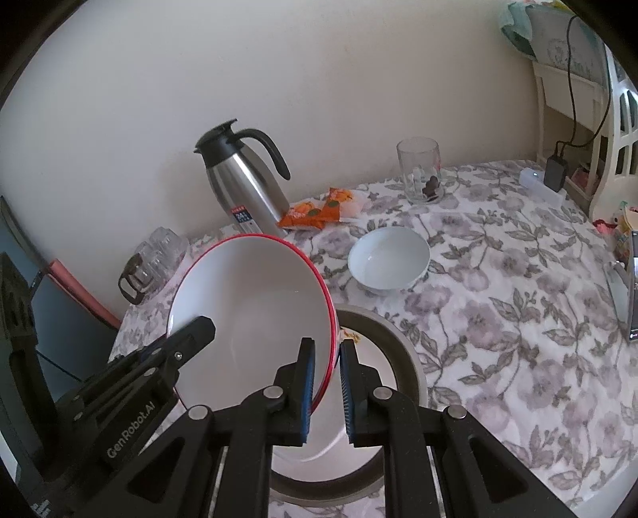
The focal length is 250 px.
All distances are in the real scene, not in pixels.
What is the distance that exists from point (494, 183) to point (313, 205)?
1.325 ft

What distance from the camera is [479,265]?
1.036ft

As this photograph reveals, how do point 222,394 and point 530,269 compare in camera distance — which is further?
point 530,269

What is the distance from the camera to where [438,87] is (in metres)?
0.37

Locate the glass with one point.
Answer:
(418, 171)

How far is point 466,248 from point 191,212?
72.4cm

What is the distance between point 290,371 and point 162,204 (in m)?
0.78

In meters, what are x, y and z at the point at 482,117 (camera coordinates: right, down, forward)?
(0.388, -0.397, 0.401)

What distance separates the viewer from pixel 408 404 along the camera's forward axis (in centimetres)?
6.9

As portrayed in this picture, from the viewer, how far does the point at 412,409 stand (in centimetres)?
6.5

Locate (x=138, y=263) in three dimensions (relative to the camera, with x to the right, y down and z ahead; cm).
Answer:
(-54.5, -4.9, 56.9)

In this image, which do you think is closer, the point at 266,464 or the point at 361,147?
the point at 266,464

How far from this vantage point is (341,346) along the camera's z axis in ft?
0.35

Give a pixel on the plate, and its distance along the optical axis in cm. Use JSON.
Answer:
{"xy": [403, 354], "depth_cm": 23.0}

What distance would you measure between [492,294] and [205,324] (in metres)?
0.34

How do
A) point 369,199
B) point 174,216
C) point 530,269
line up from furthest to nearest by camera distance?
point 174,216
point 369,199
point 530,269

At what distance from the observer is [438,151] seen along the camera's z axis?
362 millimetres

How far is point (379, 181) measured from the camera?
1.879 ft

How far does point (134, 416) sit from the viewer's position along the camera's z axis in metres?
0.06
